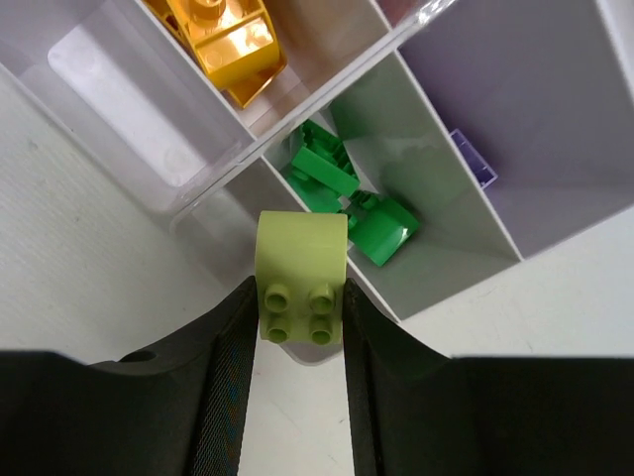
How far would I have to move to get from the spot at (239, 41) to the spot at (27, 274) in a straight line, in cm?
16.8
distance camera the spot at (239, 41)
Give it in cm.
14.7
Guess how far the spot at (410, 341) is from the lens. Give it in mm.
87
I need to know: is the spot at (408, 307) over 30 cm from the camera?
Nope.
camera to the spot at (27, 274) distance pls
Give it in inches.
8.1
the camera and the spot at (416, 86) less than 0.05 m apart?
Nope.
